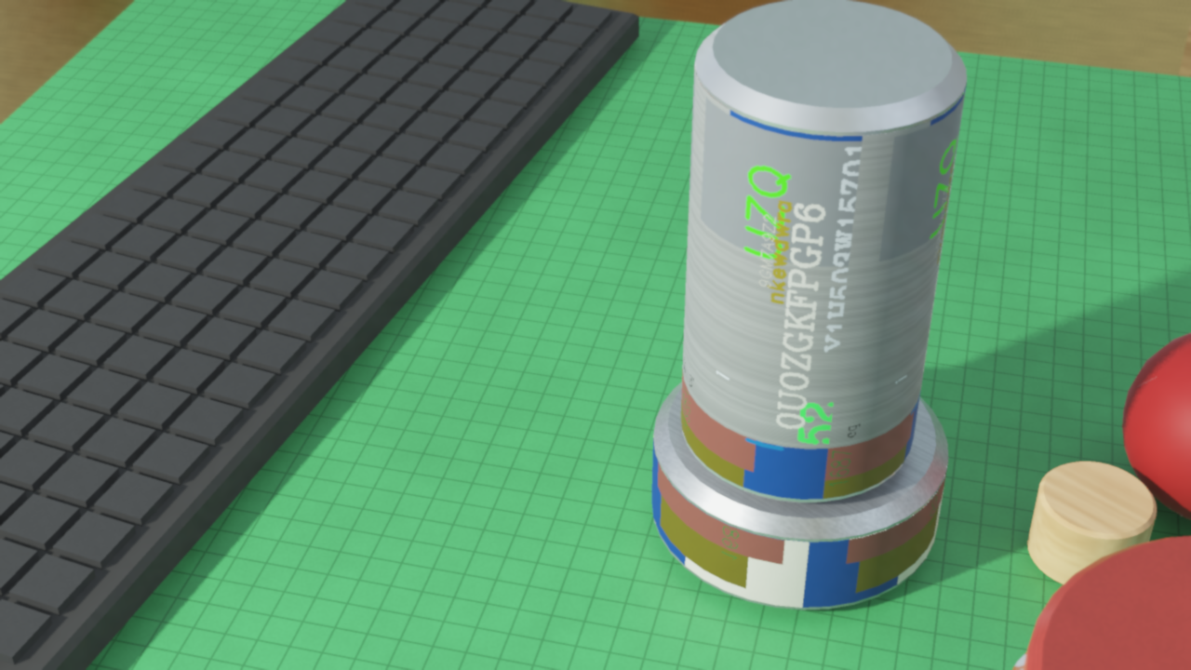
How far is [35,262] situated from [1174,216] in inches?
16.59

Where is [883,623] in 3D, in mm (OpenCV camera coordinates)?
(81, 81, 465)

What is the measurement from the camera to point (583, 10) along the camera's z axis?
0.741m

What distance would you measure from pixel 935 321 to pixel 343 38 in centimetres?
29.4

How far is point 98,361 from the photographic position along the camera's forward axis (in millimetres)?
536

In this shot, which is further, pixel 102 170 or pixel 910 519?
pixel 102 170

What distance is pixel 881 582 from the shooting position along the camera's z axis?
0.465m

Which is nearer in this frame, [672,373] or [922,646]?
[922,646]

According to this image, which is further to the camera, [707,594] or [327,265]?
[327,265]

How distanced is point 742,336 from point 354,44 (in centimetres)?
34.7

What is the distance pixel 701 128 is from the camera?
406 mm

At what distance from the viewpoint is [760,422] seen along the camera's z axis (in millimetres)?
435

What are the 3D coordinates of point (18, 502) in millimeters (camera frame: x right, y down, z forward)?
(-168, 49, 482)

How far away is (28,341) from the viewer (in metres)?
0.543

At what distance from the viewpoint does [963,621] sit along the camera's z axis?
1.529 feet

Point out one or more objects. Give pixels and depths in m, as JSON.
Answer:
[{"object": "can", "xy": [814, 243], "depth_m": 0.398}, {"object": "cylinder", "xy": [1087, 516], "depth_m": 0.467}]

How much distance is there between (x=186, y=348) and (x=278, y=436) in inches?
1.99

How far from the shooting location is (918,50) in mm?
404
